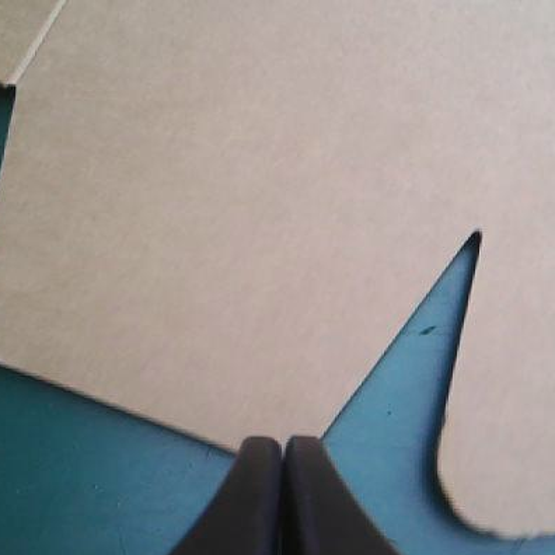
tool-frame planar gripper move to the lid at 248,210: 1.1 cm to the left, 1.7 cm up
